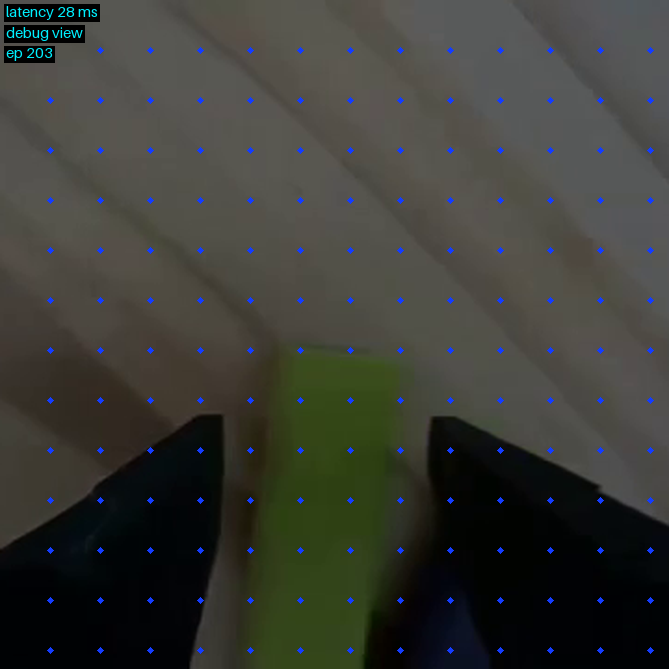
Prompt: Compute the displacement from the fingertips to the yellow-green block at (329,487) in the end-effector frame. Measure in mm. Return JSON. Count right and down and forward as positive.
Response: {"right_mm": 1, "down_mm": 11, "forward_mm": 2}

